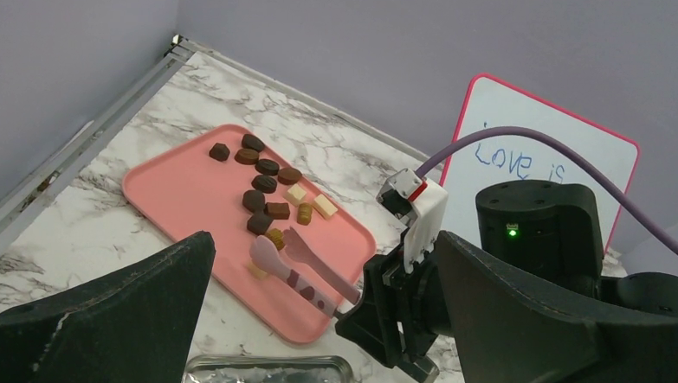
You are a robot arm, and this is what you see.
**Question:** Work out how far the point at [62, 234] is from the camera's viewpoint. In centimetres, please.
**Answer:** Measured from the camera, the point at [62, 234] is 39.0 cm away.

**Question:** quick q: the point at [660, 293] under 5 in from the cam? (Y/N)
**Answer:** N.

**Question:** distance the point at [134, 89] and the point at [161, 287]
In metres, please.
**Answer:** A string stretched from the point at [134, 89] to the point at [161, 287] would measure 0.583 m.

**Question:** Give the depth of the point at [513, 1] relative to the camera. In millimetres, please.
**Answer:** The z-distance from the camera to the point at [513, 1] is 606 mm.

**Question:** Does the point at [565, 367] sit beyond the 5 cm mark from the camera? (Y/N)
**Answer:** Y.

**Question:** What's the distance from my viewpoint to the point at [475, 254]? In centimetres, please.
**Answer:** The point at [475, 254] is at a depth of 11.4 cm.

